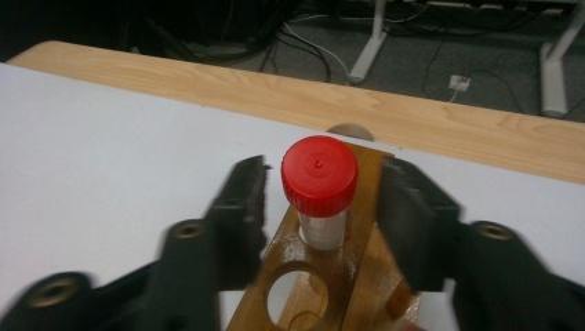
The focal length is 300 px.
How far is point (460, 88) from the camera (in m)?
1.284
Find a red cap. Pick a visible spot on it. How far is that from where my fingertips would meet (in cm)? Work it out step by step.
Where the fingertips would meet: pixel (315, 182), depth: about 11.2 cm
Red cap: pixel (319, 163), depth: about 8.0 cm
Ahead = object depth - fingertip depth = 8.0 - 11.2 = -3.2 cm
Right of the fingertips: about -0.2 cm
Down from the fingertips: about -0.7 cm
Straight-line distance = sqrt(ahead^2 + right^2 + down^2) = sqrt((-3.2)^2 + (-0.2)^2 + (-0.7)^2) = 3.3 cm
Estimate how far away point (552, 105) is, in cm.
114.3
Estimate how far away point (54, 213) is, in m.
0.244
